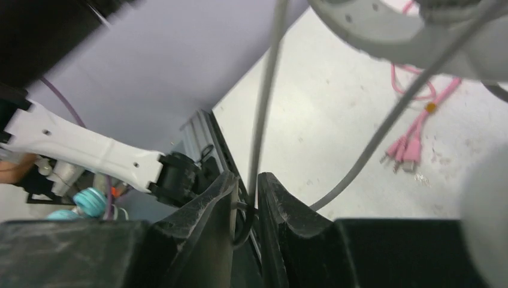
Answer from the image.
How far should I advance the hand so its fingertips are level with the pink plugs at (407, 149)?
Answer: Approximately 124 millimeters.
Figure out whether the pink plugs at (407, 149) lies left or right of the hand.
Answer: It's right for the pink plugs at (407, 149).
